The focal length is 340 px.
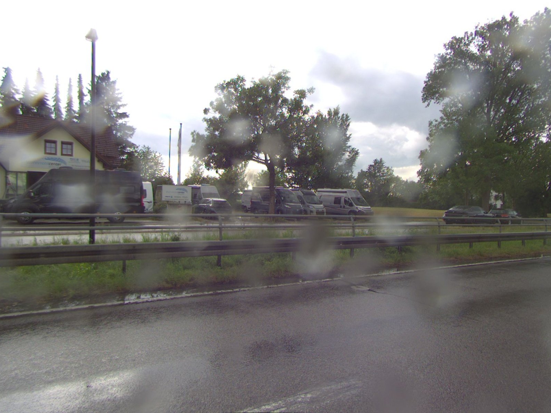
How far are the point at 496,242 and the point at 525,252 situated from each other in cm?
133

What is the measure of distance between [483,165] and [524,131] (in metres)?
7.31

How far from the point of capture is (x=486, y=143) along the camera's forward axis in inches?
1559

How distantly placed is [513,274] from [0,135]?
1321 inches

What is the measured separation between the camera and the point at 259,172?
42.7 meters

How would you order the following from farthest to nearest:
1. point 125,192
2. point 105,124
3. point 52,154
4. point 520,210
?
point 520,210 → point 105,124 → point 52,154 → point 125,192

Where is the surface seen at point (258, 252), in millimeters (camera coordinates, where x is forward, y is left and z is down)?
(9136, 463, 1195)

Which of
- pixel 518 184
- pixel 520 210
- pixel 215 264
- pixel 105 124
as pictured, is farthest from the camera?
pixel 520 210

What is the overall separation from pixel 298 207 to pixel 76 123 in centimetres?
2273

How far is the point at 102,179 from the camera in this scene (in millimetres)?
17370

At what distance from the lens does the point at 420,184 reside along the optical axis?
43053mm

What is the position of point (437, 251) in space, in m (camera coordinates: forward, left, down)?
(11.10, -5.20, 1.41)

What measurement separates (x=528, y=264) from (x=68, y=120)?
35.7 meters

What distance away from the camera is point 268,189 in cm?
2410

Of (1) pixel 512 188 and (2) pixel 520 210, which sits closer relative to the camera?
(1) pixel 512 188

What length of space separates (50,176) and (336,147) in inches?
1256

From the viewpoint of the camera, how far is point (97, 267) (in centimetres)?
666

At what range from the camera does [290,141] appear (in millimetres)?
24193

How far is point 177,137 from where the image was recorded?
23758mm

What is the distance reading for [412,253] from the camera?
10268mm

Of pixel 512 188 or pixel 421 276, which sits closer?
pixel 421 276

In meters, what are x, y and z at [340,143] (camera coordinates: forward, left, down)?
(42.41, -8.05, -7.58)

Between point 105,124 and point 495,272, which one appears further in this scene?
point 105,124
